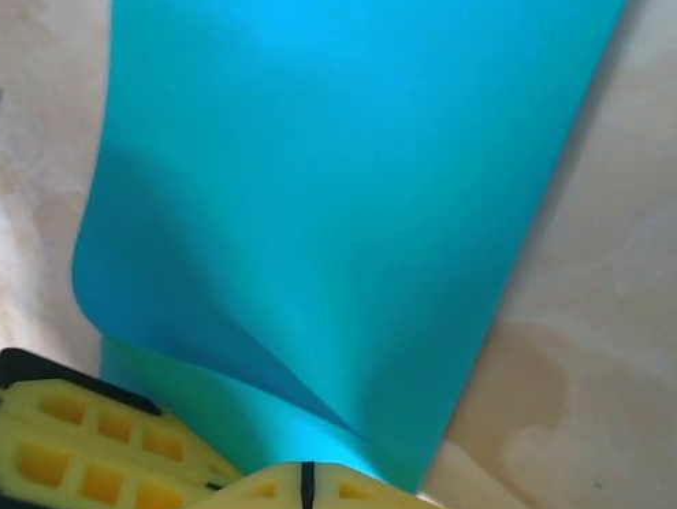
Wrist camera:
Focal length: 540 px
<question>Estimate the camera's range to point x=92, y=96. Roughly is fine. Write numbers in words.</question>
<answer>Thirteen centimetres</answer>
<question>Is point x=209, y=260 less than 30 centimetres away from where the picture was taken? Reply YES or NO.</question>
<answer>YES</answer>
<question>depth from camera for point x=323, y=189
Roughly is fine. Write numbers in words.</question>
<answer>Nine centimetres</answer>
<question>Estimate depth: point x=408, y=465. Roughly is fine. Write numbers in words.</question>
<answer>Nine centimetres</answer>
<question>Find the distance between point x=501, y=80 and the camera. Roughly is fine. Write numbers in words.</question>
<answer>Seven centimetres</answer>
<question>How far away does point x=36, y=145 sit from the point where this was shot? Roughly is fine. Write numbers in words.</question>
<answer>Fifteen centimetres</answer>
